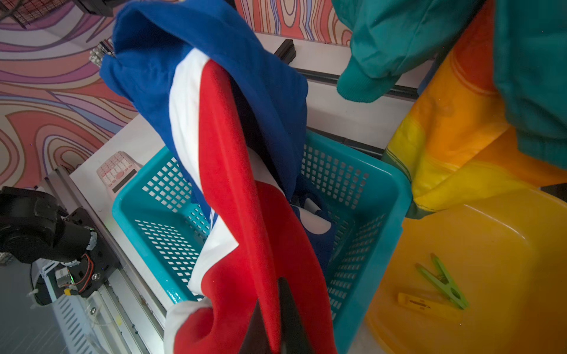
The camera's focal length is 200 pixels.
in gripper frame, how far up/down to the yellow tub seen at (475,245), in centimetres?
down by 11.2
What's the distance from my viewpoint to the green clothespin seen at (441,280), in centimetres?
26.0
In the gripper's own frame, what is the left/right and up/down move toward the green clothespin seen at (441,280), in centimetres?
right by 21.9 / down by 14.3
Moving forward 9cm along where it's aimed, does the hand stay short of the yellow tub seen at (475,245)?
yes
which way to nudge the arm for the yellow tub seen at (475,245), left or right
right
